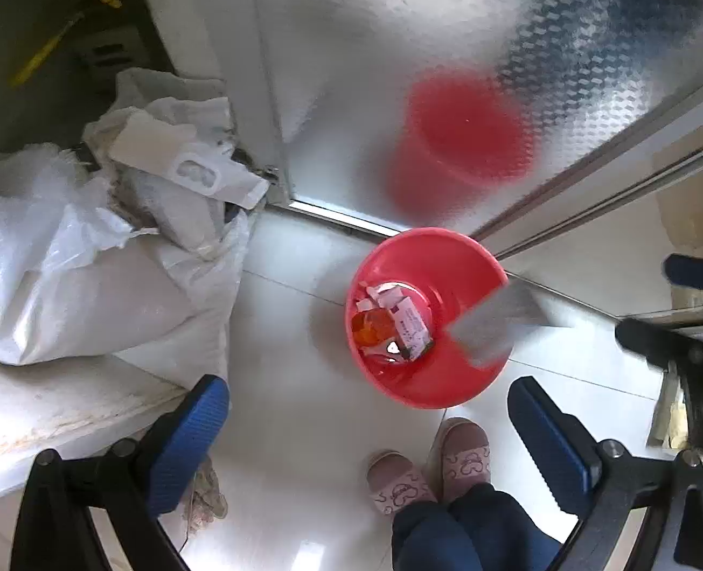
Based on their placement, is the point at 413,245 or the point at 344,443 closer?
the point at 413,245

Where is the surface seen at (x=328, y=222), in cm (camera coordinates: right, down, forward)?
(-4.3, -11.5, 59.7)

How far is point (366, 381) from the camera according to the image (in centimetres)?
57.2

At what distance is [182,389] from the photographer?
0.40 meters

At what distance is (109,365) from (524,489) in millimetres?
804

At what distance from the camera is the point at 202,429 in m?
0.09

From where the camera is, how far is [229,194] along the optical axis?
1.314ft

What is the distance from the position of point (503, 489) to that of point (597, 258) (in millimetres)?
515

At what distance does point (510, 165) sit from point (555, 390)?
55.9 cm

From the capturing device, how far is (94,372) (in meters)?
0.26

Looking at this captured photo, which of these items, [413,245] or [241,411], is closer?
[413,245]

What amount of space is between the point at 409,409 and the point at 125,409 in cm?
47.0

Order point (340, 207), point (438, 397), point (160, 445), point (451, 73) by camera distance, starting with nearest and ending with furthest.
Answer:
point (160, 445)
point (451, 73)
point (438, 397)
point (340, 207)

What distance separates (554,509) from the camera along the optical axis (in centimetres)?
55.8

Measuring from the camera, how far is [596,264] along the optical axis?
1.324 ft

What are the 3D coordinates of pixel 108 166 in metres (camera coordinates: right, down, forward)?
(-0.240, -0.115, 0.243)

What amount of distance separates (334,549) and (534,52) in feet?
2.63

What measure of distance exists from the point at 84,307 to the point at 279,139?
273 mm

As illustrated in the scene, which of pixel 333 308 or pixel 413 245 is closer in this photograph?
pixel 413 245

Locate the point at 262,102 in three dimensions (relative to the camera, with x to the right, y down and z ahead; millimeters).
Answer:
(-87, -175, 274)

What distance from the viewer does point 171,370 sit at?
38.1cm

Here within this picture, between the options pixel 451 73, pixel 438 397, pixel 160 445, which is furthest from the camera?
pixel 438 397

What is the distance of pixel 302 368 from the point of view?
56.1cm
